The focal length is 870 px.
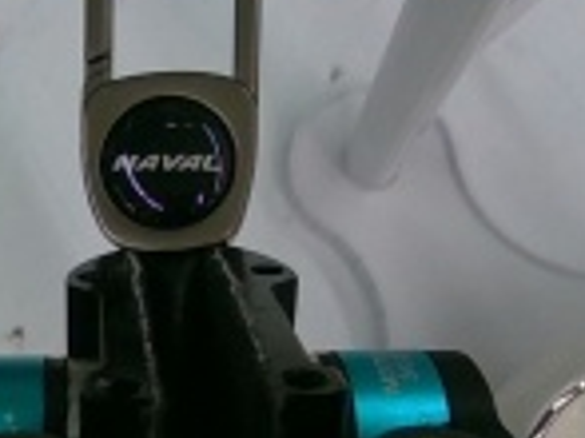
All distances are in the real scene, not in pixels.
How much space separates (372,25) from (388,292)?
0.326 ft

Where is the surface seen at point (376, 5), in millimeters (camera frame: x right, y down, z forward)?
(28, -78, 341)

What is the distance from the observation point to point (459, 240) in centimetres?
32.4

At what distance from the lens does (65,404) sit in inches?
3.37

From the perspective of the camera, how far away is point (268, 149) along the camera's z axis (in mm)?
326

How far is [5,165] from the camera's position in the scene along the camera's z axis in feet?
1.06

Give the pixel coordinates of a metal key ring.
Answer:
(169, 113)

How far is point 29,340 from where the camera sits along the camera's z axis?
0.31 metres

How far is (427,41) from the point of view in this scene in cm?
23.0

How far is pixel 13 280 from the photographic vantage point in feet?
1.02

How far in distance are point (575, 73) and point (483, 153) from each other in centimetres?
4.3

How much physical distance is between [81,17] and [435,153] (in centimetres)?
14.3

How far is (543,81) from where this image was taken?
0.34m

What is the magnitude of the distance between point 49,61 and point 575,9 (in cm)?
19.2

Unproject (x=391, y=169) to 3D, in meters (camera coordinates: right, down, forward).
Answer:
(0.031, -0.016, 0.307)

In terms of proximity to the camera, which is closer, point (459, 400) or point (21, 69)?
point (459, 400)

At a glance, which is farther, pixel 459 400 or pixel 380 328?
pixel 380 328
